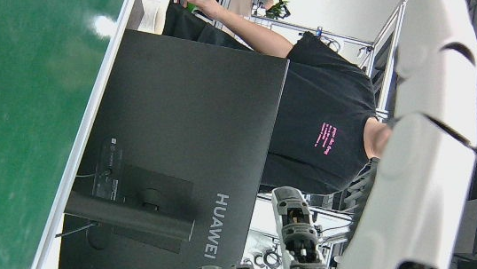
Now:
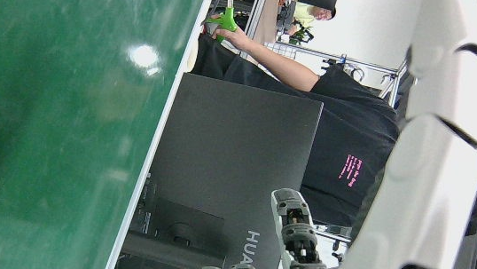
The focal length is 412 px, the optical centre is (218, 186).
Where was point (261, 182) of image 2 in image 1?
[229, 145]
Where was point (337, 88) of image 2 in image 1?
[311, 56]
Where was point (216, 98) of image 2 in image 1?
[180, 58]
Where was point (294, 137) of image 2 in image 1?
[261, 95]
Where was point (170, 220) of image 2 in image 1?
[138, 186]
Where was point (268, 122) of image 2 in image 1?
[233, 80]
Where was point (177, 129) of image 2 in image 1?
[141, 91]
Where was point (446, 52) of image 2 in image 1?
moved
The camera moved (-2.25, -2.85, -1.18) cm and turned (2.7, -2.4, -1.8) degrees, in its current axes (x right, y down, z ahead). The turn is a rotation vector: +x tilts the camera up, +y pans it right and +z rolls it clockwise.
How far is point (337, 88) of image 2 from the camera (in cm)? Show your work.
Same point in image 1: (311, 56)
Lens distortion: small
Corrected for the turn = (311, 56) rotated by (-2.7, 2.4, 1.8) degrees = (332, 79)
Shift in y = 79 - 88 = -9 px, too small to triangulate
Depth ≈ 141.4 cm
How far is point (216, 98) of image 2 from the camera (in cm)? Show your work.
Same point in image 1: (180, 58)
Lens distortion: small
Corrected for the turn = (180, 58) rotated by (-2.7, 2.4, 1.8) degrees = (201, 78)
Shift in y = 78 - 98 = -20 px
Pixels from centre = 78 - 186 = -108 px
Depth = (focal length × move down - pixels from centre × move ahead) / shift = (412 × (-2.85) - (-108) × (-1.18)) / (-20) = (-1174.2 - 127.44) / (-20) = -1301.64 / (-20) = 65.1 cm
